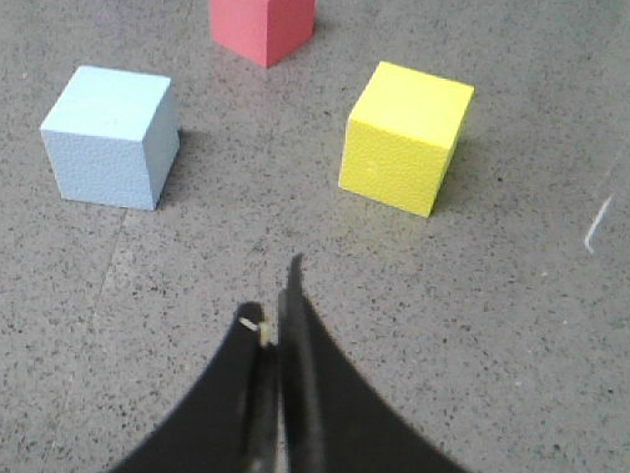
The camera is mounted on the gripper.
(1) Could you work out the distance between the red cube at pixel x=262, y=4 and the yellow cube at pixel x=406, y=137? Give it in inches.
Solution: ~6.6 inches.
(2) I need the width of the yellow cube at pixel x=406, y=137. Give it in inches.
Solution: ~2.4 inches.
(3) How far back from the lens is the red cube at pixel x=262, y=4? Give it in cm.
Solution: ~44.8 centimeters.
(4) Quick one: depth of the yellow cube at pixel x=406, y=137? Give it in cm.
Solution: ~34.6 centimeters.
